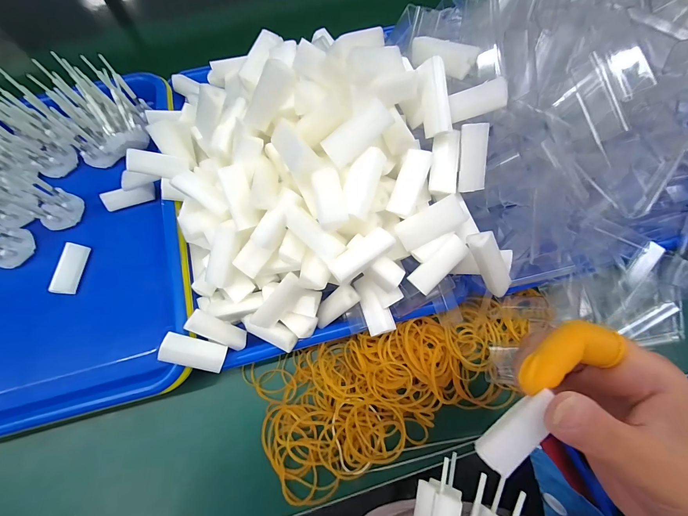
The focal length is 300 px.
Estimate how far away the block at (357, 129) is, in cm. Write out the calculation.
Edges: (329, 158), (387, 109)
Actual size: about 4.8 cm
Size in the image = sqrt((387 - 329)^2 + (158 - 109)^2) = 76 px
Distance = focal length * actual size / size in the image = 300 * 4.8 / 76 = 18.9 cm
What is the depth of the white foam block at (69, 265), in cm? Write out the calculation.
Edges: (78, 244), (60, 294)
Actual size: about 4.9 cm
Size in the image = sqrt((78 - 60)^2 + (294 - 244)^2) = 53 px
Distance = focal length * actual size / size in the image = 300 * 4.9 / 53 = 27.7 cm
